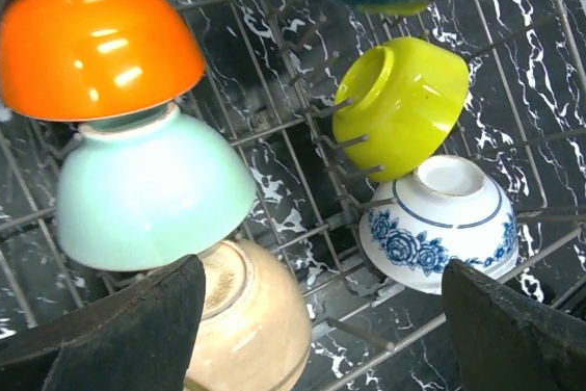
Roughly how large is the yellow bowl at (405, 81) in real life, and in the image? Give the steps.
Physical size ≈ 9.8 cm
Edge pixels: (353, 162), (439, 48)
Size in pixels = sqrt((439 - 353)^2 + (162 - 48)^2) = 143 px
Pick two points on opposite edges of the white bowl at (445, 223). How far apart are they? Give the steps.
Physical size ≈ 10.7 cm
Edge pixels: (362, 245), (510, 205)
Size in pixels = sqrt((510 - 362)^2 + (245 - 205)^2) = 153 px
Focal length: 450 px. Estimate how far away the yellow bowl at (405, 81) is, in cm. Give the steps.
Depth = focal length * physical size / size in pixels = 450 * 9.8 / 143 = 30.8 cm
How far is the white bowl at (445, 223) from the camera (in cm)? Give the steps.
Depth = focal length * physical size / size in pixels = 450 * 10.7 / 153 = 31.5 cm
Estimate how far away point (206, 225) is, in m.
0.246
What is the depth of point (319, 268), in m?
0.409
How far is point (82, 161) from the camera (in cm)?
23.3
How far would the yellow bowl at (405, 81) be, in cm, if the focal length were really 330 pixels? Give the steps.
Depth = focal length * physical size / size in pixels = 330 * 9.8 / 143 = 22.6 cm
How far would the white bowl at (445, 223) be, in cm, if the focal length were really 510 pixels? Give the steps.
Depth = focal length * physical size / size in pixels = 510 * 10.7 / 153 = 35.7 cm
